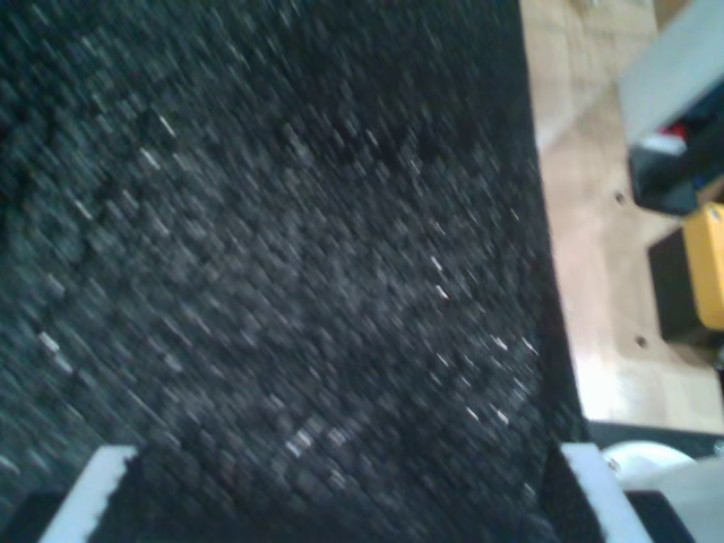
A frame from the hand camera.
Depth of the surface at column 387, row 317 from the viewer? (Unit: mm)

280 millimeters

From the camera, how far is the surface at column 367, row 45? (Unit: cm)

34.1 centimeters

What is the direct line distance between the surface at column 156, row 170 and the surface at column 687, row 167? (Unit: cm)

35.0 centimeters

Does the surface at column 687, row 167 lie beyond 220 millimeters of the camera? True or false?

true

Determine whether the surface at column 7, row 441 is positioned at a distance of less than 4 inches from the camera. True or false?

false

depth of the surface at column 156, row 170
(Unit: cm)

27.6 centimeters

